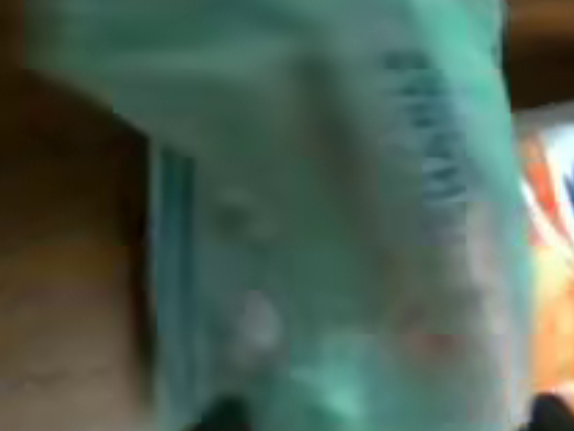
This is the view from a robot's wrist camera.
Query: Distance of the green pack at (x=354, y=263) from the lens?
Result: I'd estimate 4.3 in.
Query: Quick one: depth of the spot at pixel (x=354, y=73)?
Result: 4.3 in.
Query: What's the camera depth reading for the spot at pixel (x=332, y=313)?
Result: It's about 4.3 in away.
Query: does the spot at pixel (x=346, y=178) exceed 3 in in distance from the camera
(yes/no)
Result: Yes.
Query: How far is the green pack at (x=354, y=263) to the spot at pixel (x=354, y=73)?
Result: Just about 0.9 in.
Query: By how much does the camera's distance to the spot at pixel (x=9, y=390) exceed its distance to the spot at pixel (x=451, y=111)?
Result: It's 1.3 in farther away.
Query: Range to the spot at pixel (x=260, y=335)?
Result: Depth: 4.5 in.
